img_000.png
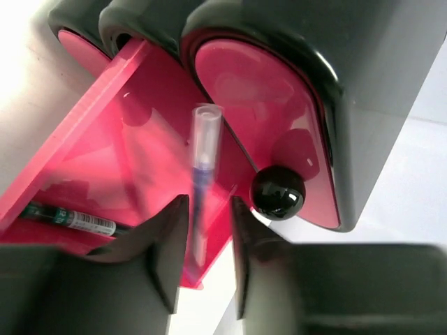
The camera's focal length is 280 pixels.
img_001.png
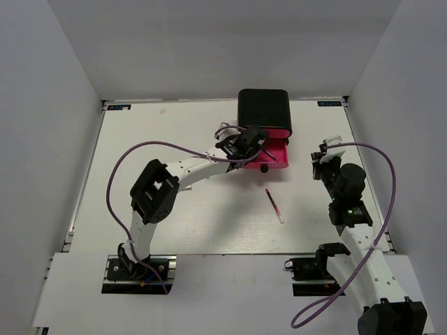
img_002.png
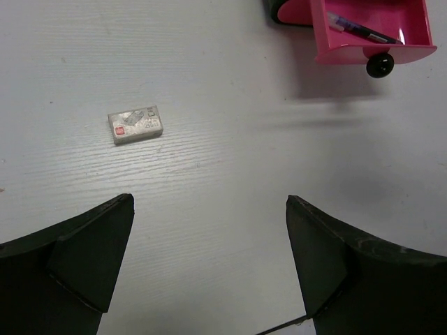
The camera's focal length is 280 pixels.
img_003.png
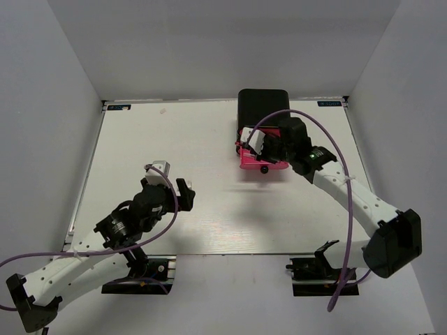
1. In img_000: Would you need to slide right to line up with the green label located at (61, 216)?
No
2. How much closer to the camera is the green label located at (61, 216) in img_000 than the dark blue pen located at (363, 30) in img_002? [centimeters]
20.8 centimeters
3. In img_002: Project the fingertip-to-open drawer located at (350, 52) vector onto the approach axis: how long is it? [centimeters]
Approximately 23.0 centimeters
